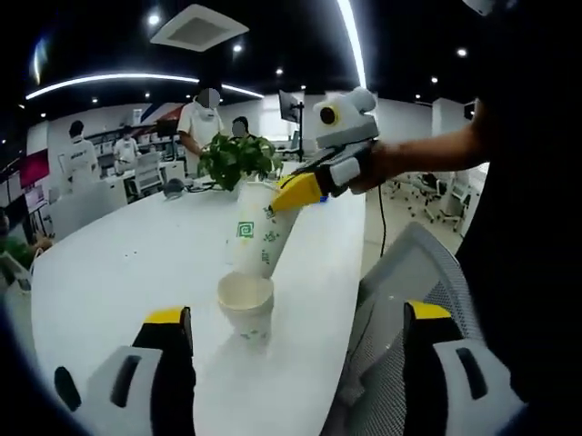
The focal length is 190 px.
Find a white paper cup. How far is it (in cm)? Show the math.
Pixel: (264, 231)
Edge pixels: (247, 273), (274, 186)
Size in the image = sqrt((274 - 247)^2 + (273 - 186)^2) = 91 px
True size: about 8.9 cm
Depth = focal length * true size / size in the image = 190 * 8.9 / 91 = 18.6 cm
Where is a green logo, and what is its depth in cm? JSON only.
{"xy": [245, 231], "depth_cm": 17.8}
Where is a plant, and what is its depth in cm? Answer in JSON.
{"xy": [229, 158], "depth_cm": 74.4}
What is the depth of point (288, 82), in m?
4.447
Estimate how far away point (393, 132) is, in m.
4.433
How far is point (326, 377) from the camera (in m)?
0.199
